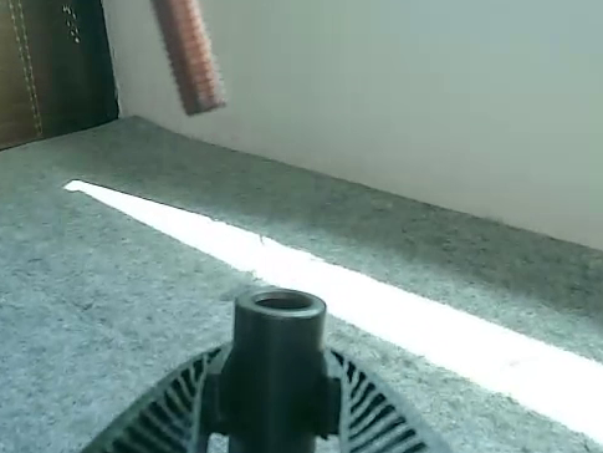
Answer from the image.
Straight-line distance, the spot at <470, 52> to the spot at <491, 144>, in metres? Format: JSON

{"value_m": 0.076}

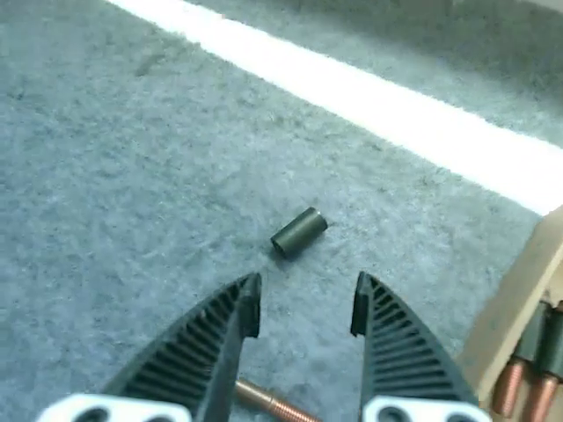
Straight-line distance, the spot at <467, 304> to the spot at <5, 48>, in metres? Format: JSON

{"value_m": 0.400}

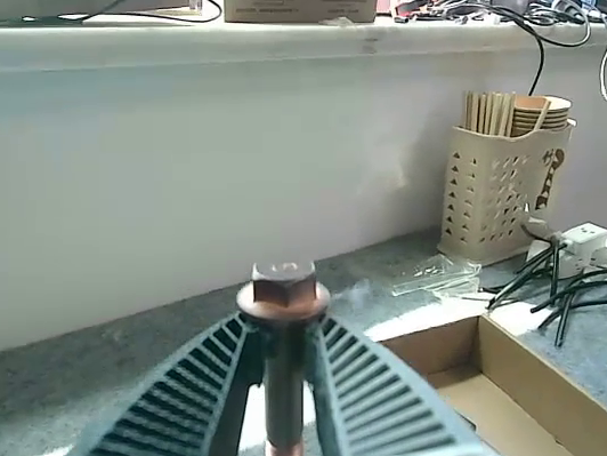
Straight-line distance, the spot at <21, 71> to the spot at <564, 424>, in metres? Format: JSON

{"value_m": 0.465}

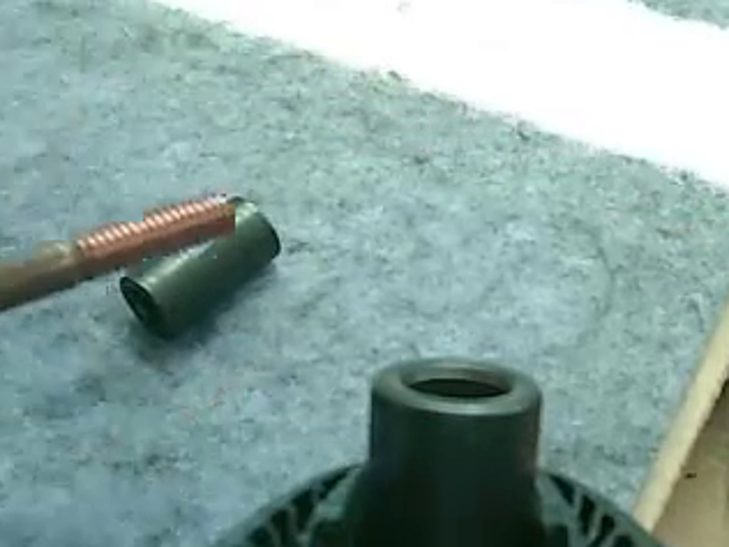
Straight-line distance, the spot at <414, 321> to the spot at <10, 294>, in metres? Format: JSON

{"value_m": 0.094}

